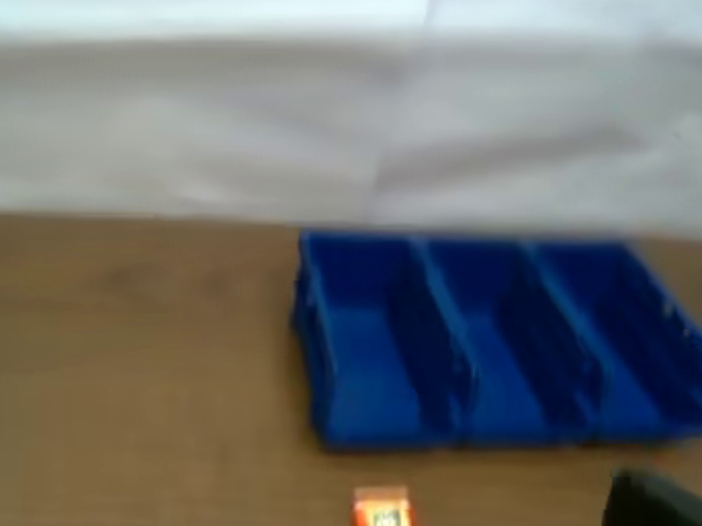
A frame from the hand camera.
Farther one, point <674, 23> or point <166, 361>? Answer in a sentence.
I think point <674, 23>.
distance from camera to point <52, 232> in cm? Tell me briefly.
Around 58.9 centimeters.
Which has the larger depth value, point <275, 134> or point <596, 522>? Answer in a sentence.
I'd go with point <275, 134>.
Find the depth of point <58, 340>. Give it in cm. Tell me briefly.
49.4 centimeters from the camera.
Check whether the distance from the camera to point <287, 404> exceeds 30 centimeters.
yep
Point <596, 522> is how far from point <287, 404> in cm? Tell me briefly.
Approximately 22.6 centimeters.
